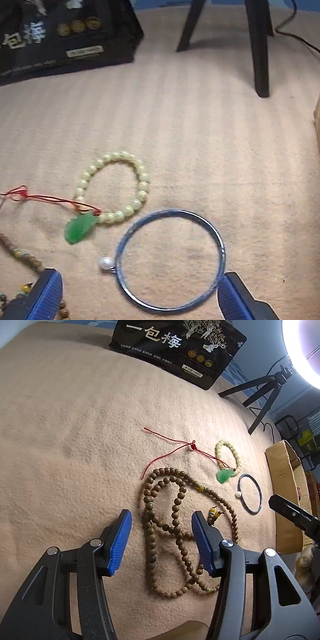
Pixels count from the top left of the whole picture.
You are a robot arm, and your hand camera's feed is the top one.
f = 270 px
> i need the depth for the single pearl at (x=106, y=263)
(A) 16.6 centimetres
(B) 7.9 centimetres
A
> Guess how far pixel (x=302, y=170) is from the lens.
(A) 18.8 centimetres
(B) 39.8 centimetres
A
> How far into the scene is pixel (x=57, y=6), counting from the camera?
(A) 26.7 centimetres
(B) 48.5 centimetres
A
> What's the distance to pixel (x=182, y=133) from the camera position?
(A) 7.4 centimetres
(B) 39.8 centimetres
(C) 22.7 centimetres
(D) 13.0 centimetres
C
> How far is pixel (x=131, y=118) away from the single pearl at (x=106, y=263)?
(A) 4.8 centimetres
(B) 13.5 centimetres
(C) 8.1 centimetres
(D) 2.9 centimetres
B
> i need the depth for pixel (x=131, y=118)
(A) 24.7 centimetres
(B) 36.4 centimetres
A
